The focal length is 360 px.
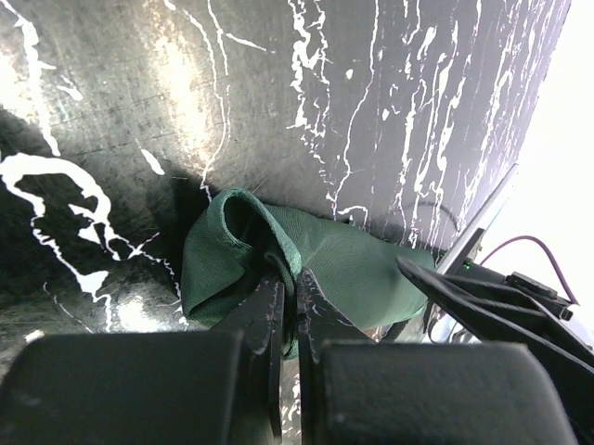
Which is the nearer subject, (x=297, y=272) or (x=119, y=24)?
(x=119, y=24)

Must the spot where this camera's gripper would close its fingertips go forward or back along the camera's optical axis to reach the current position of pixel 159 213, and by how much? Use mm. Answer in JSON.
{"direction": "back", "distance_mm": 34}

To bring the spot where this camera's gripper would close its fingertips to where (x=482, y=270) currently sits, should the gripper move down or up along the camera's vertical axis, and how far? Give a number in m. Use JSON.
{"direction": "down", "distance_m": 0.046}

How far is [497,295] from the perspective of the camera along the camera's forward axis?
21.5 centimetres

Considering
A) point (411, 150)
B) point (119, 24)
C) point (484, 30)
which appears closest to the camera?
point (119, 24)

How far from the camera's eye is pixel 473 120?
1.143ft

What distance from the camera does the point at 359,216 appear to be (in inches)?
9.05

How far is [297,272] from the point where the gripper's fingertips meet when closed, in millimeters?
17

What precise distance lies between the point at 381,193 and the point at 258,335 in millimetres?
182

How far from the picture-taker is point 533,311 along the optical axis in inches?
7.57

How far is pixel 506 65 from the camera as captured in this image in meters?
0.364

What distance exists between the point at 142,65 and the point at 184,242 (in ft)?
0.193

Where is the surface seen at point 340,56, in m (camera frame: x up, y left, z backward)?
(0.074, -0.018, -0.156)

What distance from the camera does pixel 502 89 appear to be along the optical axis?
387 millimetres

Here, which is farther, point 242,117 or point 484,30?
point 484,30

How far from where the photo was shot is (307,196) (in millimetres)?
177

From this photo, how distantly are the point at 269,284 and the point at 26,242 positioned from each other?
0.066 metres

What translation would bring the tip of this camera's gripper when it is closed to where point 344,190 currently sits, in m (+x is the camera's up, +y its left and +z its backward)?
(0.039, -0.028, -0.054)

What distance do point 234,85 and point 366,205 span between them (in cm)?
13.3

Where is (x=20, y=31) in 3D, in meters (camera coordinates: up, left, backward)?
(0.040, 0.057, -0.074)

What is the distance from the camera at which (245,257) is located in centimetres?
13.0

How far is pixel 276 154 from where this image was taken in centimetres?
14.8

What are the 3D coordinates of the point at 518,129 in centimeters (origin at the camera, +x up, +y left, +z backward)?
(14.8, -33.7, -54.9)

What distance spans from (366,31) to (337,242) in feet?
0.351

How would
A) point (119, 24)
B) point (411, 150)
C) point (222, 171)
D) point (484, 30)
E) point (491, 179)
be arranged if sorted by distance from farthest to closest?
point (491, 179) → point (484, 30) → point (411, 150) → point (222, 171) → point (119, 24)

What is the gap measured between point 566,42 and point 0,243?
0.717 m

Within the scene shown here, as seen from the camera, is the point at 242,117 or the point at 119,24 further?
the point at 242,117
